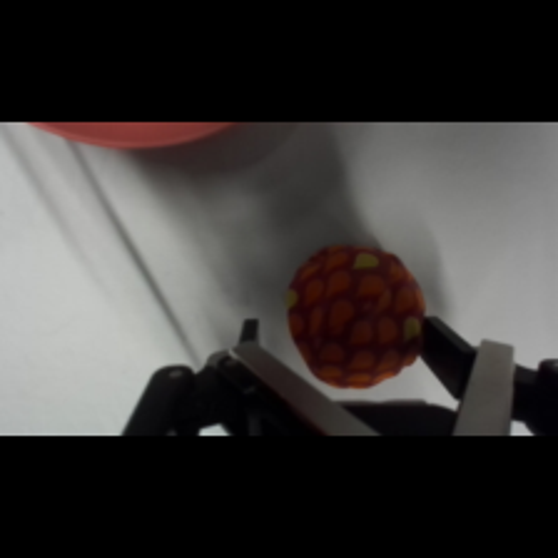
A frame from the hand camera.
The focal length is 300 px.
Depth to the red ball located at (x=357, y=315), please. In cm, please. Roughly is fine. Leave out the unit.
14
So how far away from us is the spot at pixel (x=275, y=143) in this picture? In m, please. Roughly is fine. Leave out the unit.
0.16
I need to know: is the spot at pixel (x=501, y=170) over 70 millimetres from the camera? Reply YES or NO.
YES
